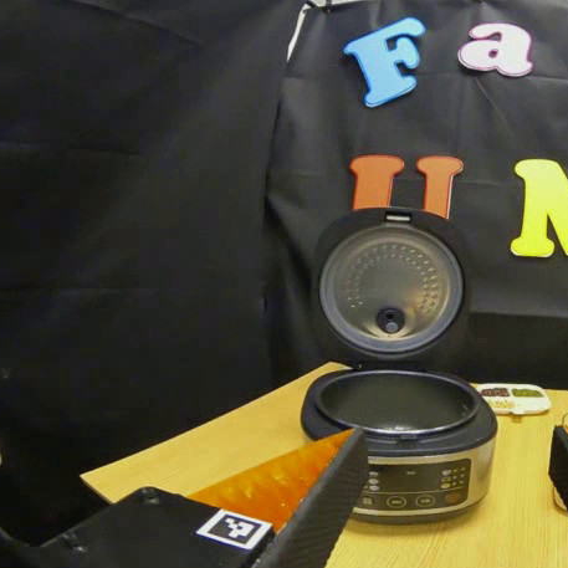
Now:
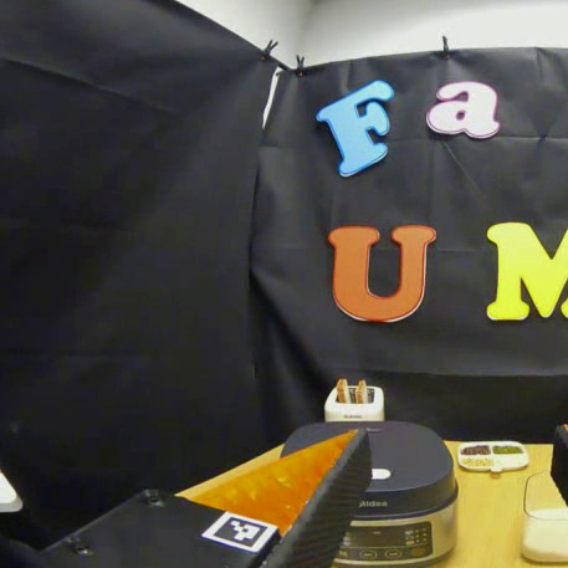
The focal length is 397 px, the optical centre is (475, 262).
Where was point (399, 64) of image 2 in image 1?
[432, 3]
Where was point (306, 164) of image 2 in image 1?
[331, 95]
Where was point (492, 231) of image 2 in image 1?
[520, 167]
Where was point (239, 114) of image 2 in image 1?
[264, 46]
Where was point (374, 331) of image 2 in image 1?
hidden
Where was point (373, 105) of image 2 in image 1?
[403, 40]
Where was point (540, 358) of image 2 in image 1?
[562, 298]
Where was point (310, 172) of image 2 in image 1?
[334, 102]
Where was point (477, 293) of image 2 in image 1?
[502, 228]
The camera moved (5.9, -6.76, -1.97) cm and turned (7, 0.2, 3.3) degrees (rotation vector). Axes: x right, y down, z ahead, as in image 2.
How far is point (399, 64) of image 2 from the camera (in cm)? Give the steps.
Same point in image 1: (432, 3)
Lens distortion: too large to triangulate
Depth by eye: about 118.4 cm
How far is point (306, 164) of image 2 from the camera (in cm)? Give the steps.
Same point in image 1: (331, 95)
Lens distortion: too large to triangulate
Depth by eye: about 113.5 cm
